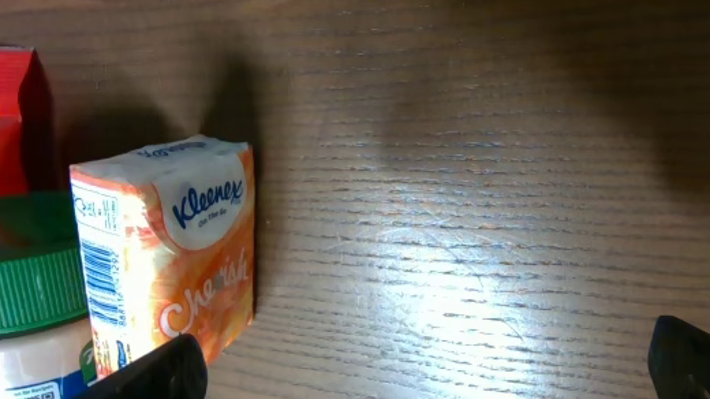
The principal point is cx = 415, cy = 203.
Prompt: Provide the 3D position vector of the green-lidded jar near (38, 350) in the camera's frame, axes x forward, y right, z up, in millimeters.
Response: (132, -113, -44)

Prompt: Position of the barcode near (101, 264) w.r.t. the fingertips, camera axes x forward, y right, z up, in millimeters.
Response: (24, -85, 18)

